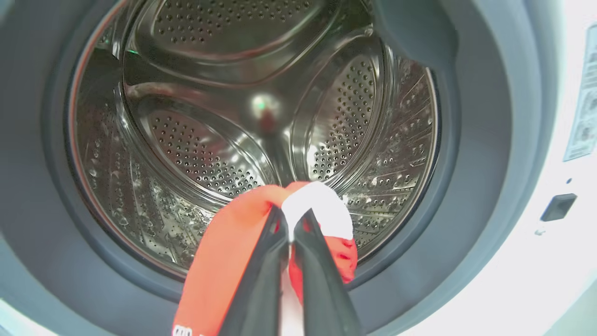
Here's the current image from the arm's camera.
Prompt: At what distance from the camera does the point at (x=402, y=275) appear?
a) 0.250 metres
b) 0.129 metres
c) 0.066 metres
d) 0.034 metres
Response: a

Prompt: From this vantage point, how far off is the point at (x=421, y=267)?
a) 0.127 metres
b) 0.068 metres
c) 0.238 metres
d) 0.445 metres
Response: c

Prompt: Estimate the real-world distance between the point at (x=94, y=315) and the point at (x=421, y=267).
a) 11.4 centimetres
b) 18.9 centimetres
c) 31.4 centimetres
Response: c

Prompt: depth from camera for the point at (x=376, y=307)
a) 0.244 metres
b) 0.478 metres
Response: a

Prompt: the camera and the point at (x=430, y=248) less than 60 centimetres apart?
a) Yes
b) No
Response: a

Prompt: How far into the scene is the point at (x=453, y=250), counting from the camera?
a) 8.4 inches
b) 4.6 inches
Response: a

